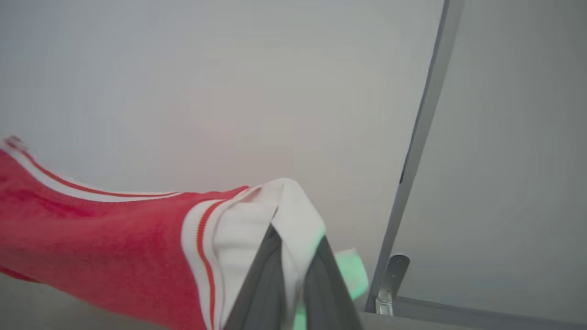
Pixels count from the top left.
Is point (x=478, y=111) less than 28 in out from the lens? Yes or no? yes
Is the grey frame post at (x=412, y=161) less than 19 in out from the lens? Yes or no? yes
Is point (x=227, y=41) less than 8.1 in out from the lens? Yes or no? no
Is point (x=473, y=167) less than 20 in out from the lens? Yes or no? yes
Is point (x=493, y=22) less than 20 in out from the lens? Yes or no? yes
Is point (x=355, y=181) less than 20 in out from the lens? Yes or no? yes
